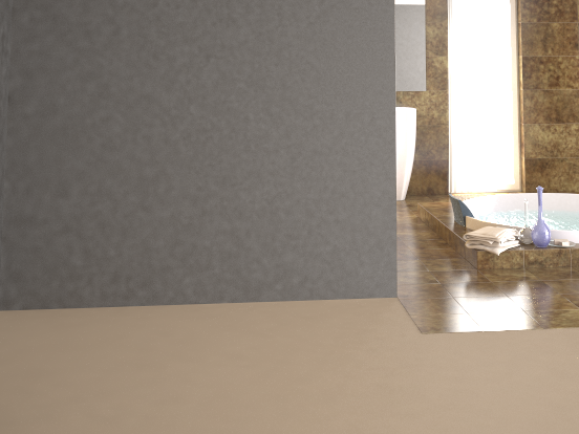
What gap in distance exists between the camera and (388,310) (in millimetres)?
5603

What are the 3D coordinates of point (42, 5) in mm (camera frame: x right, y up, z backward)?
(-1497, 1235, -5434)

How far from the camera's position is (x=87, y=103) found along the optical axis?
5.55m

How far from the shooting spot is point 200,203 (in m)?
5.70

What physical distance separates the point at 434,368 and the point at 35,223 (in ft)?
8.15

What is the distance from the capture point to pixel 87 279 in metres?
5.73

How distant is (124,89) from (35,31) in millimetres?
636

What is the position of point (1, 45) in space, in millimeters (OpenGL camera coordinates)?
(-1657, 959, -5252)

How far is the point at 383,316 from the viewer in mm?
5503

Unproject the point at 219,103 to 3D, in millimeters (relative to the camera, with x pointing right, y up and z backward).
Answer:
(-429, 671, -5604)

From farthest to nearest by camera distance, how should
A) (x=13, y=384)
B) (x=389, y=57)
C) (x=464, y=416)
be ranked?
(x=389, y=57) > (x=13, y=384) > (x=464, y=416)

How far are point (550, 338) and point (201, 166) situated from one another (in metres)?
2.18

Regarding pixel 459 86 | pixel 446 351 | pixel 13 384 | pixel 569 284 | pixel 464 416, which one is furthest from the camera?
pixel 459 86

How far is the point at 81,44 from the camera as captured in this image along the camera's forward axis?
549 centimetres

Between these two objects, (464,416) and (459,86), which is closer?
(464,416)

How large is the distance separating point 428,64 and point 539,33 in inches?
49.9

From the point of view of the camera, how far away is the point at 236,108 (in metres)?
5.62

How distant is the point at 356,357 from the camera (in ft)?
15.8

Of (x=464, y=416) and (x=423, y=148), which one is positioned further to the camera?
(x=423, y=148)

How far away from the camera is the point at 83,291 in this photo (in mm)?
5746

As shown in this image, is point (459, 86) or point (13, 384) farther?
point (459, 86)

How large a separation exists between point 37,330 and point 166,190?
100 cm

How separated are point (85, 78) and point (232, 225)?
1250 mm
